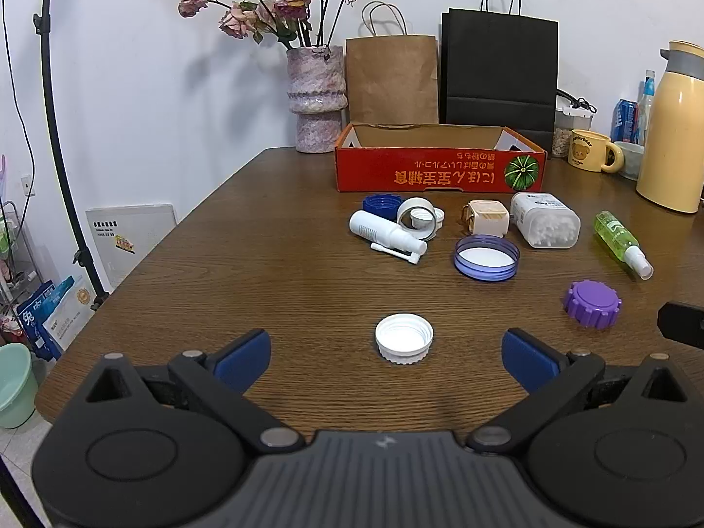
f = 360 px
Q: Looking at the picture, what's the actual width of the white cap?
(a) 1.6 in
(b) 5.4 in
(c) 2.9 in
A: (a) 1.6 in
